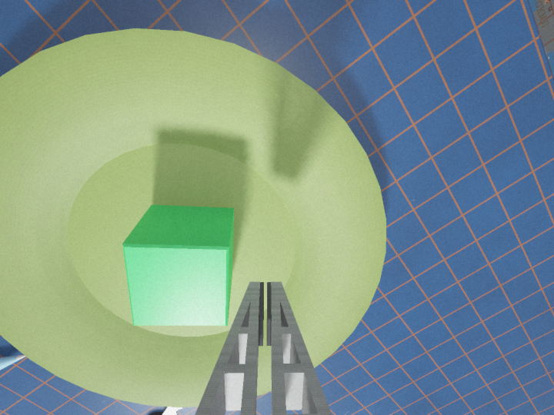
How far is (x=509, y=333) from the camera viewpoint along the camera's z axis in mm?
188

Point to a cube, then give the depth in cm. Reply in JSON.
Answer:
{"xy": [181, 266], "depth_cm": 10.8}

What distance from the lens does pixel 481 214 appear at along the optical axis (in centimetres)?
15.4

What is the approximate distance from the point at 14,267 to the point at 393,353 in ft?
0.65

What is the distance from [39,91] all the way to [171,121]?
0.04 m

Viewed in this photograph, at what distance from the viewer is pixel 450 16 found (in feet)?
0.39

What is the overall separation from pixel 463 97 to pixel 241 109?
9.2cm

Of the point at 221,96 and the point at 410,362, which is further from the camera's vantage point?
the point at 410,362

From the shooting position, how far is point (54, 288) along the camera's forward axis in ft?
0.47

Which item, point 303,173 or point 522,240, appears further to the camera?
point 522,240

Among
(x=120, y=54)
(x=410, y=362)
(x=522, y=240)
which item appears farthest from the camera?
(x=410, y=362)

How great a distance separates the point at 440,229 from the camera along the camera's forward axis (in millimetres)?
156

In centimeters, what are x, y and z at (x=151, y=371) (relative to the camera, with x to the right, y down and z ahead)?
(-6.4, 8.5, 16.4)

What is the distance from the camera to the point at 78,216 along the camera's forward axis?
0.443ft

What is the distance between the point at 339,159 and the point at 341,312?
77 mm

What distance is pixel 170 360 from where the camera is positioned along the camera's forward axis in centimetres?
16.4

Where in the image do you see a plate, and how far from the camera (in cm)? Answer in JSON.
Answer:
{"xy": [175, 147], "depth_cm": 12.7}

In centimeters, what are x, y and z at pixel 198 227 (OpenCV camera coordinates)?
(-2.9, 0.7, 11.9)

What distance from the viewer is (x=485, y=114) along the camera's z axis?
0.441 ft
